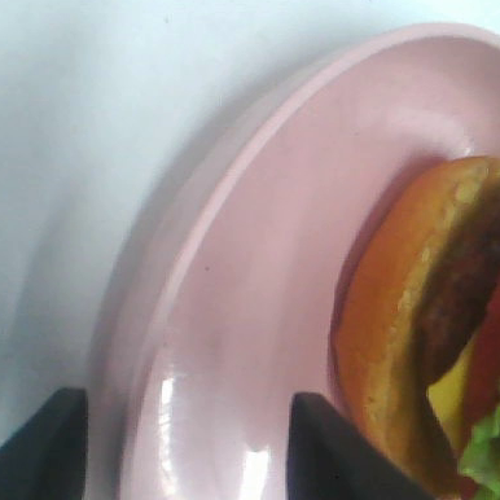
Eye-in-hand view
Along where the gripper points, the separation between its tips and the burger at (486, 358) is 3.5 cm.
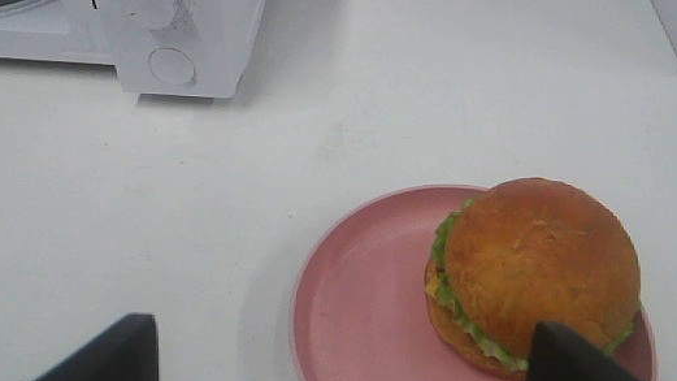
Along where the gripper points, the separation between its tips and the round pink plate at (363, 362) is 21.9 cm.
